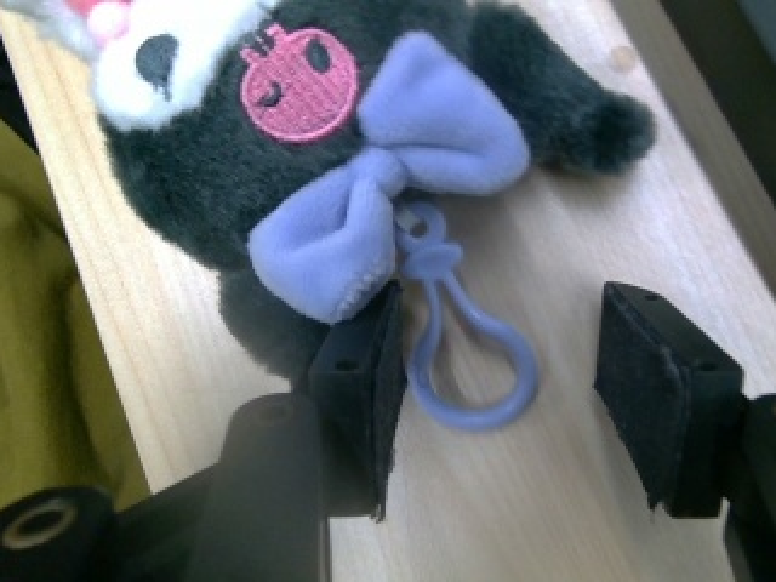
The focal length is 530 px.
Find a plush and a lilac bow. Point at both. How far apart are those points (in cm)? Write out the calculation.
Plush: pixel (297, 110), depth: about 8.5 cm
Lilac bow: pixel (447, 149), depth: about 9.0 cm
Gap in the image plane: about 2.5 cm
Depth gap = 9.0 - 8.5 = 0.5 cm
Distance = sqrt(gap in the image plane^2 + depth gap^2) = sqrt(2.5^2 + 0.5^2) = 2.5 cm
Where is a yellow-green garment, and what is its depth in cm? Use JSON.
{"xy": [37, 435], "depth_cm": 18.6}
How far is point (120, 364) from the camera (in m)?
0.142
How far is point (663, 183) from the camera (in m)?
0.113
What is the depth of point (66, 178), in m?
0.148
